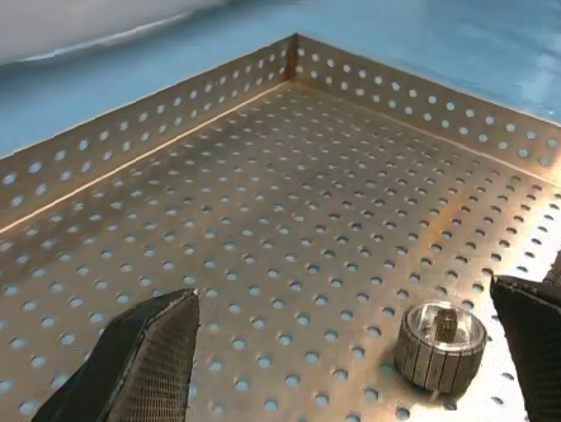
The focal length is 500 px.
Edge to edge, the metal roller located at (441, 345) spans 0.032 metres.
The metal roller located at (441, 345) is at a depth of 0.199 metres.
